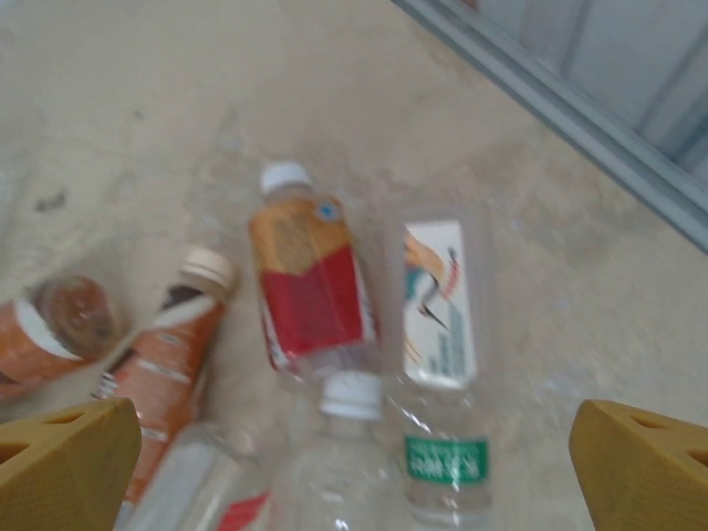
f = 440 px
> How much left-right adjustment before the fingers are lined up with the brown-orange bottle seen at (167, 349)? Roughly is fine.
left: 105 millimeters
> Hey, is the hand aimed at the red-labelled bottle seen at (312, 300) to within about 30 millimeters?
no
> Fingertips to the white label seen at (443, 300): how far? Roughly is fine.
117 millimeters
> how far is the red-labelled bottle seen at (312, 300) in front of gripper along the direction its pointing
Roughly is fine.
120 millimeters
> Suppose you drive the end effector forward by 83 millimeters. Would you still come up short of the brown-orange bottle seen at (167, 349)?
yes
